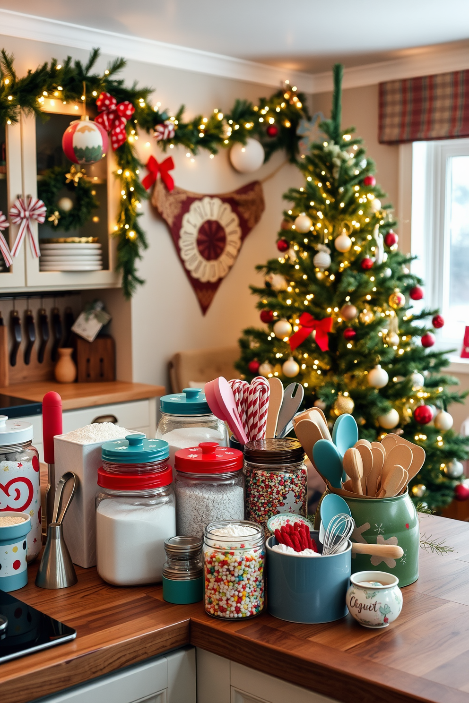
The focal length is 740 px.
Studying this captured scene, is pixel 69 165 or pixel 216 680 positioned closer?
pixel 216 680

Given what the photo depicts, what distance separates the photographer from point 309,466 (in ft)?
8.18

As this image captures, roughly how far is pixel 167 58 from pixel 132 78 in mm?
249

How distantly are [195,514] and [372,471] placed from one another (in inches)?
12.0

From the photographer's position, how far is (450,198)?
4250mm

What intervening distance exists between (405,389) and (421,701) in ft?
7.66

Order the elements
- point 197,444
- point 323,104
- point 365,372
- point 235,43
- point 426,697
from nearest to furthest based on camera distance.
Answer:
point 426,697, point 197,444, point 365,372, point 235,43, point 323,104

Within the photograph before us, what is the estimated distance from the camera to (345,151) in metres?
3.37

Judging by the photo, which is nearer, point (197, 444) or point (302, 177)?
point (197, 444)

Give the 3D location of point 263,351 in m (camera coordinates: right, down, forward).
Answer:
(0.13, 0.00, 3.43)

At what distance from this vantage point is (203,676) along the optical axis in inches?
44.8

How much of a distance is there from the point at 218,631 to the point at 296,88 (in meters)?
3.98

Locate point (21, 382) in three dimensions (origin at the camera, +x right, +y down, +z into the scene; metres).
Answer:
(-1.08, 0.16, 3.74)

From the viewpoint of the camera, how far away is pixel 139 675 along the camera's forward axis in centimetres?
107

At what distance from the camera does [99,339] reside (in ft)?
12.7

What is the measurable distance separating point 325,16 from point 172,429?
2.57 m

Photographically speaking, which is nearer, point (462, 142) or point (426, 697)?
point (426, 697)

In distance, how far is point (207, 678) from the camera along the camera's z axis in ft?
3.71

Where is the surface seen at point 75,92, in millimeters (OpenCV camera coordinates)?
(-728, -1184, 3371)

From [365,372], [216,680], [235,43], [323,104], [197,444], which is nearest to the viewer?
[216,680]

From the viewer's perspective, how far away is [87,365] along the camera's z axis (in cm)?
383

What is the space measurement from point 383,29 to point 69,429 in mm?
2388

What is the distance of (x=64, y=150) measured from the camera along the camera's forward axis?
321 centimetres
